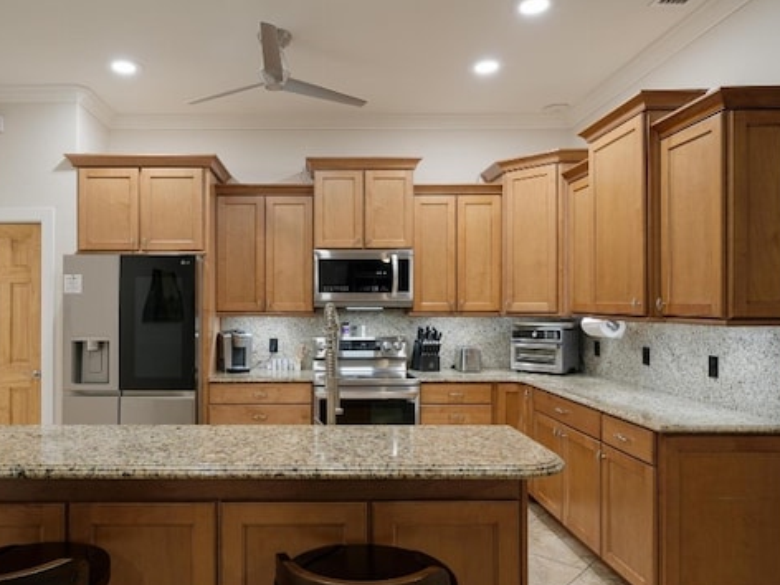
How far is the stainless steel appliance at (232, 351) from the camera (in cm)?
423.4
